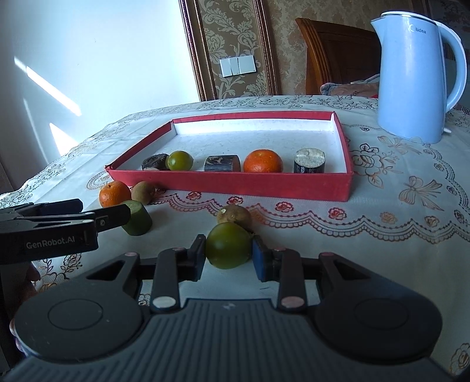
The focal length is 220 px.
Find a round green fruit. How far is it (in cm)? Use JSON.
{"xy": [227, 243], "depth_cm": 12.8}
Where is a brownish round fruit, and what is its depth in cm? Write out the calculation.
Position in the image: (235, 214)
Opposite edges: (218, 211), (252, 220)
Size in pixels = √((252 - 218)² + (220 - 211)²) = 35 px
Physical size ≈ 3.0 cm
Distance from the camera = focal length × physical size / size in pixels = 220 × 3.0 / 35 = 18.9 cm
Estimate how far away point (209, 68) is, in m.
0.90
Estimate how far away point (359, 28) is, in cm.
108.1
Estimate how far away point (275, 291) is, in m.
0.14
